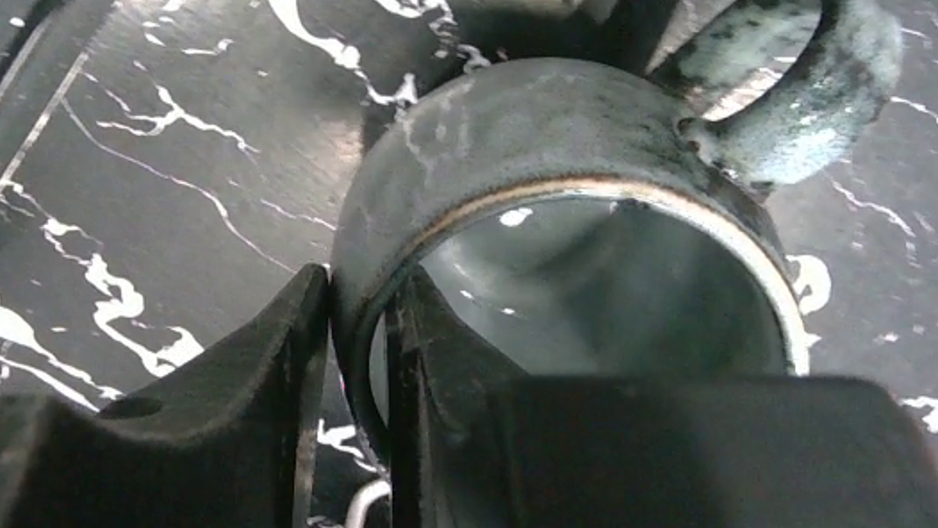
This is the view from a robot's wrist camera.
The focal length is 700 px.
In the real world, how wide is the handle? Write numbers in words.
thirty-eight millimetres
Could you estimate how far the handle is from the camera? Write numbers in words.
one hundred thirteen millimetres
